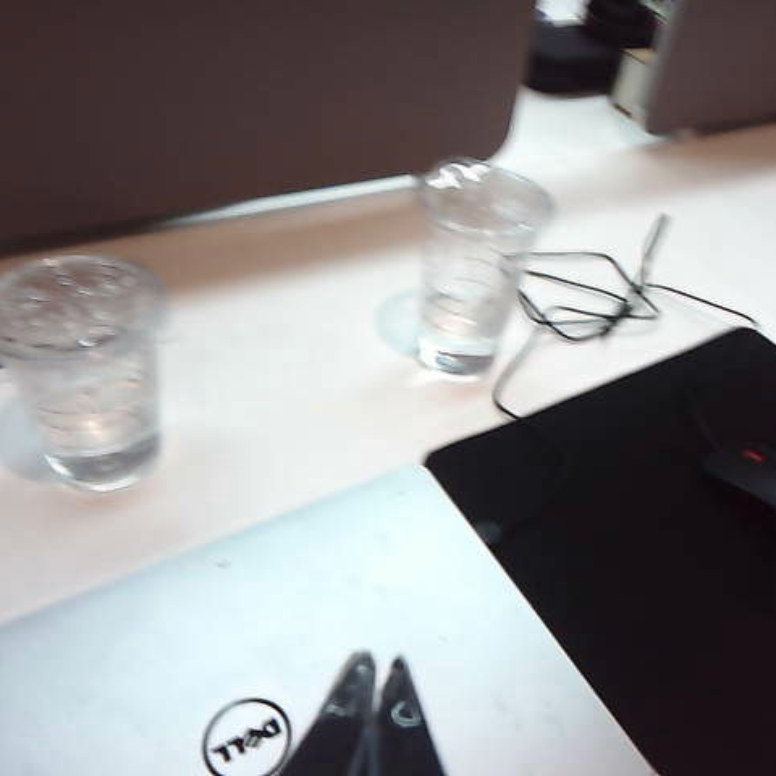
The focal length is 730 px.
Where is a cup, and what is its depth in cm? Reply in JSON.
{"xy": [70, 322], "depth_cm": 39.1}
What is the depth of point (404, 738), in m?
0.083
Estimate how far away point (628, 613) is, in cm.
43.9
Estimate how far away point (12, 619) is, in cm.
37.3
